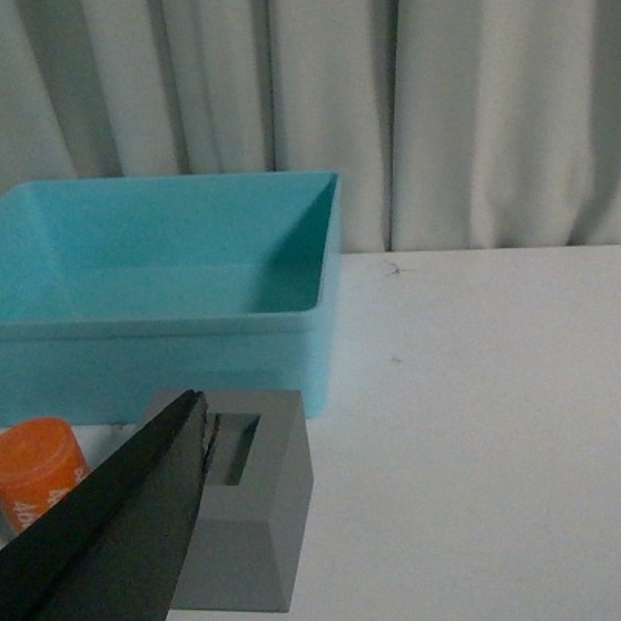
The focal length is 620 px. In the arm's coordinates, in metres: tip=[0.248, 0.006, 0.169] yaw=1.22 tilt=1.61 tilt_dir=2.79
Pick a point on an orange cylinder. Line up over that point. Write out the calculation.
Orange cylinder: at (33, 470)
Going straight down, the gripper lands: below the image
Gap right in the image: about -0.196 m
Gap up in the image: about 0.151 m
Image right, in the arm's axes = (cos(yaw), sin(yaw)) = (cos(1.22), sin(1.22)) = (0.344, 0.939)
Image up, in the arm's axes = (-sin(yaw), cos(yaw)) = (-0.939, 0.344)
Move = gap right * image right + gap up * image up = -0.196 * (0.344, 0.939) + 0.151 * (-0.939, 0.344) = (-0.209, -0.132) m
Goal = tip + move = (0.248, 0.006) + (-0.209, -0.132) = (0.039, -0.126) m
Distance to move = sqrt((-0.209)^2 + (-0.132)^2) = 0.247 m
Already lined up (within 0.02 m)? 0.247 >= 0.02, so no
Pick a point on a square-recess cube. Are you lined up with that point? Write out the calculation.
Square-recess cube: at (253, 507)
Going straight down, the gripper lands: below the image
Gap right in the image: about -0.076 m
Gap up in the image: about 0.128 m
Image right, in the arm's axes = (cos(yaw), sin(yaw)) = (cos(1.22), sin(1.22)) = (0.344, 0.939)
Image up, in the arm's axes = (-sin(yaw), cos(yaw)) = (-0.939, 0.344)
Move = gap right * image right + gap up * image up = -0.076 * (0.344, 0.939) + 0.128 * (-0.939, 0.344) = (-0.146, -0.027) m
Goal = tip + move = (0.248, 0.006) + (-0.146, -0.027) = (0.102, -0.021) m
Distance to move = sqrt((-0.146)^2 + (-0.027)^2) = 0.148 m
Lined up (within 0.02 m)? 0.148 >= 0.02, so no
